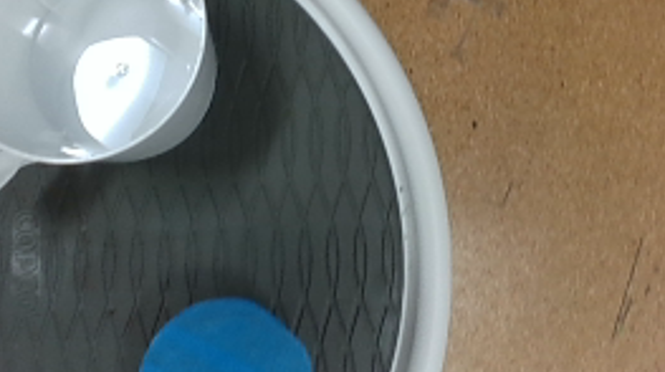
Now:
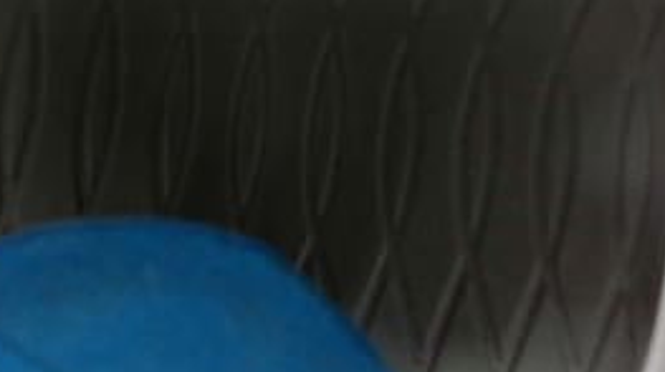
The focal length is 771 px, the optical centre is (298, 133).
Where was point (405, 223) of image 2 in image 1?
[308, 286]
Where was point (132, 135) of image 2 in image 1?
[207, 267]
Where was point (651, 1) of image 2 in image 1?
[386, 195]
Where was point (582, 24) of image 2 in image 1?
[363, 206]
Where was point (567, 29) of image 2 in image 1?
[358, 208]
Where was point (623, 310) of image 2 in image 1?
[389, 308]
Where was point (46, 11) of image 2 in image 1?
[172, 226]
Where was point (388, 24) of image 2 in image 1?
[293, 215]
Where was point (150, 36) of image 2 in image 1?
[209, 230]
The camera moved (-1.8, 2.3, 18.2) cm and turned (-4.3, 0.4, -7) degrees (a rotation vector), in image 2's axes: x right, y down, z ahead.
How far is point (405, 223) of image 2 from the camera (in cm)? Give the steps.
Same point in image 1: (308, 286)
Lens distortion: small
Without the rotation = (308, 286) rotated by (4.3, -0.4, 7) degrees = (288, 227)
Shift in x = 288 - 405 = -117 px
Pixels from centre = 288 - 298 = -10 px
Depth = (focal length * move right - pixels from centre * move ahead) / shift = (771 * (-1.8) - (-10) * 18.2) / (-117) = (-1387.8 - (-182)) / (-117) = -1205.8 / (-117) = 10.3 cm
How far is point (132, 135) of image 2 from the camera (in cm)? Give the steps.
Same point in image 1: (207, 267)
Lens distortion: small
Without the rotation = (207, 267) rotated by (4.3, -0.4, 7) degrees = (190, 196)
Shift in y = 196 - 135 = 61 px
Pixels from centre = 196 - 133 = 63 px
Depth = (focal length * move down - pixels from centre * move ahead) / shift = (771 * 2.3 - 63 * 18.2) / 61 = (1773.3 - 1146.6) / 61 = 626.7 / 61 = 10.3 cm
